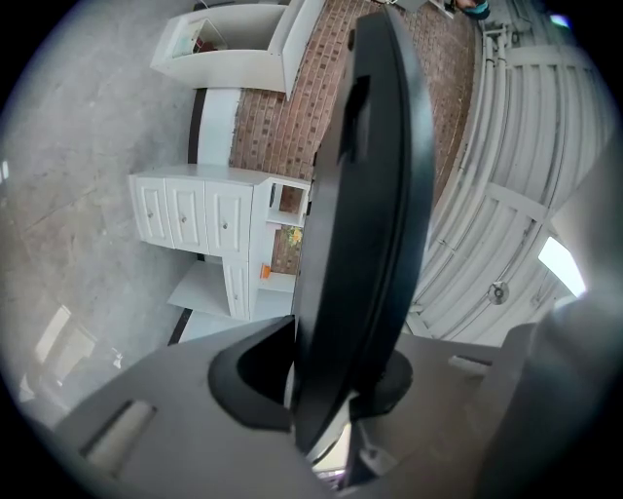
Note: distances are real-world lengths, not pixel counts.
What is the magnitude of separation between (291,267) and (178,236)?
1.187 metres

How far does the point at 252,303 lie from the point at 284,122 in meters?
1.381

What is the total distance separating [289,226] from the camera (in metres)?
1.109

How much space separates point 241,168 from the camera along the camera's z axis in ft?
3.327

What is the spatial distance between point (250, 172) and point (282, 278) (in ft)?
3.450

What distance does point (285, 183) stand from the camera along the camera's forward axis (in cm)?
87.8

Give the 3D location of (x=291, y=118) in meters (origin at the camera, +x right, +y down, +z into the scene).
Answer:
(-0.154, -0.951, 0.880)

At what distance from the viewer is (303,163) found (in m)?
1.076

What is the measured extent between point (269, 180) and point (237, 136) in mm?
561

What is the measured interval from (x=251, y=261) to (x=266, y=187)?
0.415 m

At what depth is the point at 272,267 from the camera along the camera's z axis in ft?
5.334

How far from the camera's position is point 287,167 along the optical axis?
107.3 centimetres

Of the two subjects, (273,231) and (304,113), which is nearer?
(304,113)

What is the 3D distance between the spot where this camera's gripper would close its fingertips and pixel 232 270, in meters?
0.782

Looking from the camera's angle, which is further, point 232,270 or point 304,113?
point 304,113

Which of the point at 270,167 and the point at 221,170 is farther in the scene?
the point at 270,167

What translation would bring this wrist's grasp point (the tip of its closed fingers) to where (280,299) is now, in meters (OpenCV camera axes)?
(-0.374, 0.567, 1.522)

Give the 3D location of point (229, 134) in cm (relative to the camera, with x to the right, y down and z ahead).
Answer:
(-62.6, -85.0, 85.9)

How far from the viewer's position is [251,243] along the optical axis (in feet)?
2.267

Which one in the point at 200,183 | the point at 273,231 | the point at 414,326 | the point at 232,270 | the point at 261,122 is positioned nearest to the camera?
the point at 200,183

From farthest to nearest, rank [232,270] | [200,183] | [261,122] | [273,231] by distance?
[273,231]
[261,122]
[232,270]
[200,183]

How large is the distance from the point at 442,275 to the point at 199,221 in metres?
2.461

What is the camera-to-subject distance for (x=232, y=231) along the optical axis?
63.1 cm

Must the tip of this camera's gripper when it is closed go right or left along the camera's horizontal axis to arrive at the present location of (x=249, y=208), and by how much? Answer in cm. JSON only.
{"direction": "left", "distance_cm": 27.5}

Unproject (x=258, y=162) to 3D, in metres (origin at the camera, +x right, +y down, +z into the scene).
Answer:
(-0.420, -0.659, 1.017)

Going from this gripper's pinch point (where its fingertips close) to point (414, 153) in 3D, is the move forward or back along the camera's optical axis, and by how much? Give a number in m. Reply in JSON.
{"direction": "back", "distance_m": 0.070}

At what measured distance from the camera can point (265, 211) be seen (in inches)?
35.60
